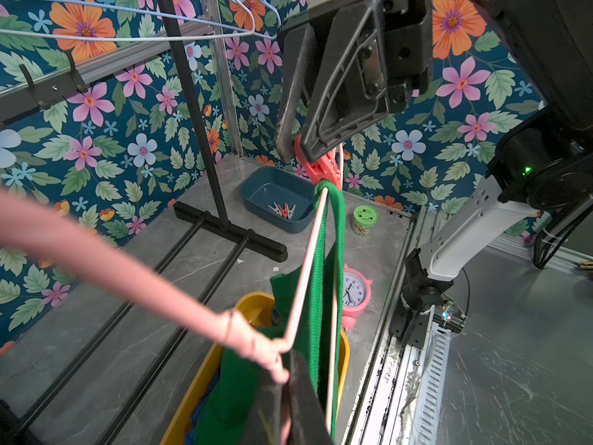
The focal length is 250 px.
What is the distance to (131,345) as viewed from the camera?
542 mm

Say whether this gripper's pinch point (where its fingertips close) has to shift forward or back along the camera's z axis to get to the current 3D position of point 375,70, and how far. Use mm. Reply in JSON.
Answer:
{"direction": "forward", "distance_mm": 61}

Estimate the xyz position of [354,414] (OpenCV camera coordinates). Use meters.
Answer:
(0.110, 0.341, 0.472)

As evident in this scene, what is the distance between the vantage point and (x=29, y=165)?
481 millimetres

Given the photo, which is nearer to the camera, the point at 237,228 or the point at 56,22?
the point at 56,22

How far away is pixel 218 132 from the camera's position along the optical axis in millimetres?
923

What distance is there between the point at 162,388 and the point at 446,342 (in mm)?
604

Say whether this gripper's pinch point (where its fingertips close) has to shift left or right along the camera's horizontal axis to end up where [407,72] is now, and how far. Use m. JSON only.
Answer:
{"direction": "right", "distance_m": 0.076}

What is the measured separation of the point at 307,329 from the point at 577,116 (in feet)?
1.119

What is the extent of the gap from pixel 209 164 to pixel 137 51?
0.309 m

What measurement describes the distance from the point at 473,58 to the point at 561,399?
64.8cm

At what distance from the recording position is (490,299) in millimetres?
614

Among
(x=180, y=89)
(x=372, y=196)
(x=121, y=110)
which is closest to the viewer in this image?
(x=121, y=110)

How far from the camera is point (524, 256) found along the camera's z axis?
0.687 metres

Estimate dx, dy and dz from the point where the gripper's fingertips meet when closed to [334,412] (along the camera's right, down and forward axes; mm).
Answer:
(28, 69, 72)

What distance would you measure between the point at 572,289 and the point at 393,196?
47.7cm

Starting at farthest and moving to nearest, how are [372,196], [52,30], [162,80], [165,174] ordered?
[372,196], [165,174], [162,80], [52,30]

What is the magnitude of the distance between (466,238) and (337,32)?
0.392 metres

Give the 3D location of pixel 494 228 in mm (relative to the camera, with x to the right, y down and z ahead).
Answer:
(302, 9, 387)

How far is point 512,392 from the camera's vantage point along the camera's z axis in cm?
49.1

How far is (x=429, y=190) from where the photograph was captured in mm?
765

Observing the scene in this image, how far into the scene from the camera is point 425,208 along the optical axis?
2.631ft

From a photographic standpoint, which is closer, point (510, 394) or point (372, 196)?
point (510, 394)

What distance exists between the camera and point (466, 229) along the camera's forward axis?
1.333 feet

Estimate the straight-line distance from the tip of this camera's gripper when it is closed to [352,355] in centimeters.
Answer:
50.8

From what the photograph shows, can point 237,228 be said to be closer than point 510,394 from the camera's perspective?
No

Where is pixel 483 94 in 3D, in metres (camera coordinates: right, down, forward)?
(0.408, -0.262, 0.557)
